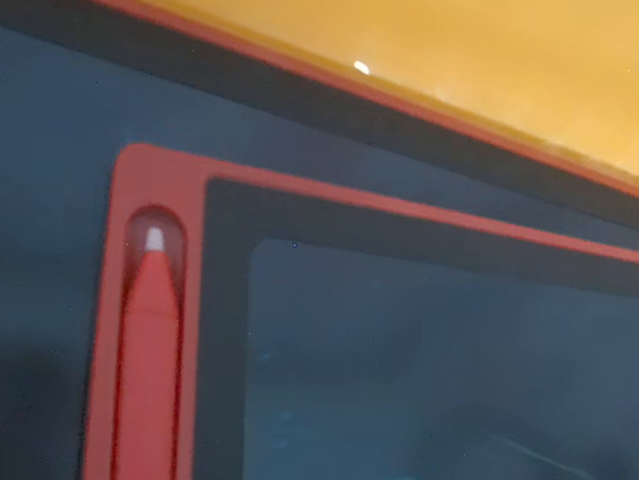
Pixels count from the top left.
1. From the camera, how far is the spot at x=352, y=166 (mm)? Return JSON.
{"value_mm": 136}
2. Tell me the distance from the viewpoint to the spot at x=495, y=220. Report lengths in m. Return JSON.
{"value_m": 0.15}
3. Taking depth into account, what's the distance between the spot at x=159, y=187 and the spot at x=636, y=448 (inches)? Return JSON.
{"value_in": 5}
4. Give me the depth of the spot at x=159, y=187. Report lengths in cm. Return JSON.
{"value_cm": 12}
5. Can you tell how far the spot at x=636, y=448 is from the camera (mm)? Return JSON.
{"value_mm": 149}
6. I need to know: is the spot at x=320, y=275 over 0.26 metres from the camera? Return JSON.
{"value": false}
